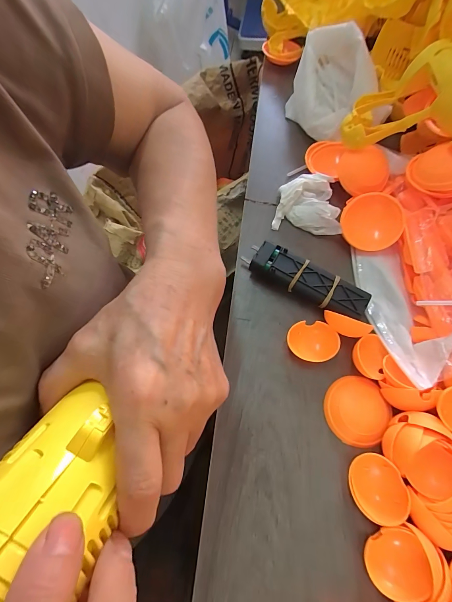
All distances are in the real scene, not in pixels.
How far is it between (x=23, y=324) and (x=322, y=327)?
217 millimetres

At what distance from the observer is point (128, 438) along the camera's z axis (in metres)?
0.121

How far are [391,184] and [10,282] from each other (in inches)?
13.81

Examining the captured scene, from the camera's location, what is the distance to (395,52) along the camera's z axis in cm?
36.6

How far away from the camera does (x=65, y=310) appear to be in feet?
0.502

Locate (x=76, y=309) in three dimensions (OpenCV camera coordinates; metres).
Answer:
(-0.079, 0.005, 0.158)

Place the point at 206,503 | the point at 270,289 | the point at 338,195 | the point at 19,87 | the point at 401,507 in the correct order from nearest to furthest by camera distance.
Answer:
the point at 19,87, the point at 401,507, the point at 206,503, the point at 270,289, the point at 338,195

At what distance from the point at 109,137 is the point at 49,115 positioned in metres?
0.056

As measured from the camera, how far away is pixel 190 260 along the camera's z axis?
0.174 meters

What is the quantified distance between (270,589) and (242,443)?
0.093 metres

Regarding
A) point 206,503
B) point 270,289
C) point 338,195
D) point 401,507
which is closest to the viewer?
point 401,507

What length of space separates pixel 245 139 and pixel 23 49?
0.662 m

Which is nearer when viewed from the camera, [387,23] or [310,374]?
[310,374]

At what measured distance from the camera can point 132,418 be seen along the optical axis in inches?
4.80

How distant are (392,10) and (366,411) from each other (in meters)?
0.395

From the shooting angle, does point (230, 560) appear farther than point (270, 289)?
No

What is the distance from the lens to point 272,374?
26.0 cm

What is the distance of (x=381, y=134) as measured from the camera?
0.284 metres

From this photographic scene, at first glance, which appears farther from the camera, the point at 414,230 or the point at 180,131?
the point at 414,230

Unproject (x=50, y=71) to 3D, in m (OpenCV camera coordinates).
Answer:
(-0.096, -0.126, 0.162)

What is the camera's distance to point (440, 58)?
0.865 ft

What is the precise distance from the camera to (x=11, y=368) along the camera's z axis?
136mm

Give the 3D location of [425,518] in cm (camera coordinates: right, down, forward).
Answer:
(13.2, 14.4, 19.6)
